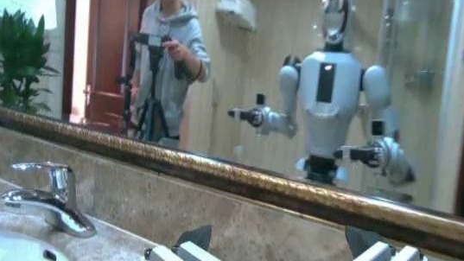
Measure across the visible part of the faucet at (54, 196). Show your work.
Real size ≈ 13.0 cm
Endpoints: (44, 219), (68, 167)
Size in pixels = √((68 - 44)² + (219 - 167)²) = 57 px
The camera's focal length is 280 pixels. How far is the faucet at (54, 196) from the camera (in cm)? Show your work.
Distance = focal length · real size / size in pixels = 280 · 13.0 / 57 = 63.9 cm
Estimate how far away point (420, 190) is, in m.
2.25
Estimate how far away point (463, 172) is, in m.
1.31
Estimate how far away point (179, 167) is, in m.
0.63
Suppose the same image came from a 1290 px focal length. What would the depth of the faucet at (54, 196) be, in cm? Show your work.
Distance = focal length · real size / size in pixels = 1290 · 13.0 / 57 = 294.2 cm
